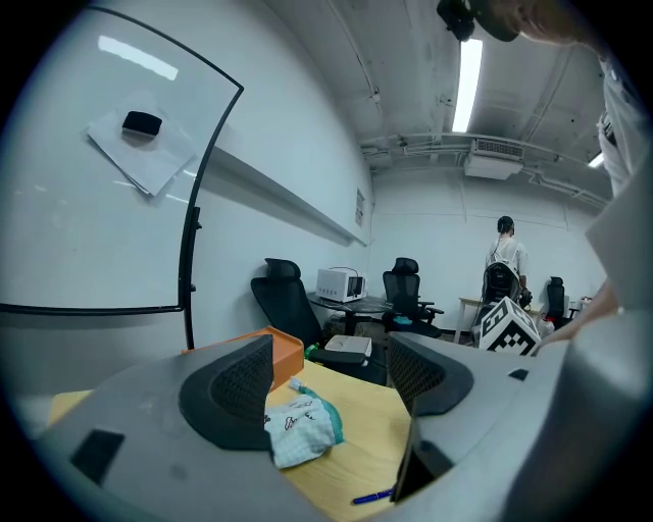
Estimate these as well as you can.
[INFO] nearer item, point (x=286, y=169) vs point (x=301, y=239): Point (x=286, y=169)
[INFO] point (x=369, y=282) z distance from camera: 9.1ft
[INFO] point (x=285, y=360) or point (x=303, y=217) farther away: Point (x=303, y=217)
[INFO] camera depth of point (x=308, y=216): 4.6ft
